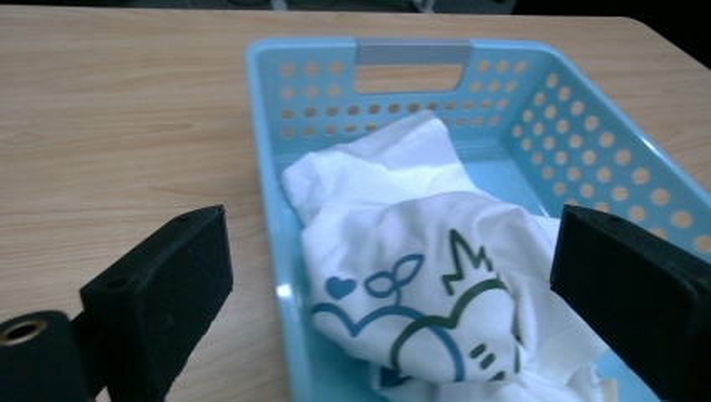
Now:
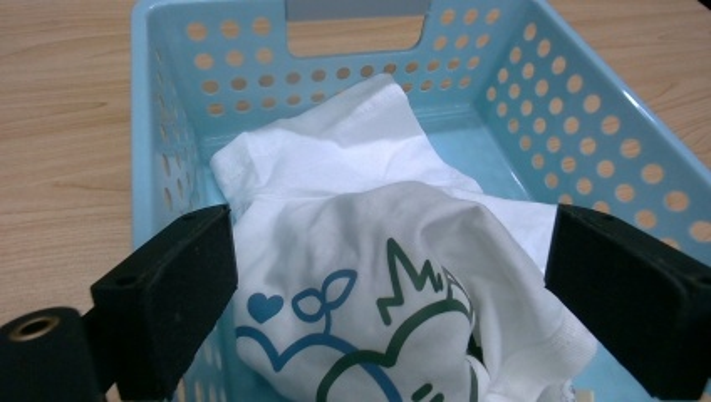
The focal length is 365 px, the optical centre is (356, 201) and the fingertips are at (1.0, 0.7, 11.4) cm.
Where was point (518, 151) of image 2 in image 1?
[542, 180]
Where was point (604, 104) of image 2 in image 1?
[617, 140]
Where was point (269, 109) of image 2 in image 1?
[329, 135]
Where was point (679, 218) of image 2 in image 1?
[685, 233]
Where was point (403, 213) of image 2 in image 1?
[461, 211]
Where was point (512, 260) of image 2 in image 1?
[547, 256]
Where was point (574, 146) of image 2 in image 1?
[592, 175]
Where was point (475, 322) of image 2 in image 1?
[515, 308]
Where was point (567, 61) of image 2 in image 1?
[585, 104]
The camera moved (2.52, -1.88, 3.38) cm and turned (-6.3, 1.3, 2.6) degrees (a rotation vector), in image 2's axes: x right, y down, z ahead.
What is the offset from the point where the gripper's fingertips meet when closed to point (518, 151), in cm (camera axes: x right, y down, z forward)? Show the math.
Match in image 1: (542, 180)
Lens distortion: small
Without the rotation = (542, 180) rotated by (6.3, -1.3, -2.6) degrees = (532, 131)
Shift in y = 131 - 151 = -20 px
Pixels from centre = 131 - 201 = -70 px
Depth = (focal length * move down - pixels from centre * move ahead) / shift = (365 * (-1.88) - (-70) * 3.38) / (-20) = (-686.2 - (-236.6)) / (-20) = -449.6 / (-20) = 22.5 cm
Right of the camera: about 10.1 cm
Down from the camera: about -3.1 cm
From the fingertips = (right, down, depth) - fingertips = (10.1, -3.1, 22.5) - (1.0, 0.7, 11.4) = (9.1, -3.8, 11.1) cm
Would closing now pinch that exact spot? no
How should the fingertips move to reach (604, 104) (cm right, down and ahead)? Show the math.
Match in image 1: (617, 140)
Lens distortion: small
Without the rotation = (617, 140) rotated by (6.3, -1.3, -2.6) degrees = (607, 87)
Shift in y = 87 - 104 = -17 px
Pixels from centre = 87 - 201 = -114 px
Depth = (focal length * move down - pixels from centre * move ahead) / shift = (365 * (-1.88) - (-114) * 3.38) / (-17) = (-686.2 - (-385.32)) / (-17) = -300.88 / (-17) = 17.7 cm
Right of the camera: about 12.2 cm
Down from the camera: about -4.8 cm
From the fingertips = (right, down, depth) - fingertips = (12.2, -4.8, 17.7) - (1.0, 0.7, 11.4) = (11.2, -5.5, 6.3) cm
Would closing now pinch that exact spot? no
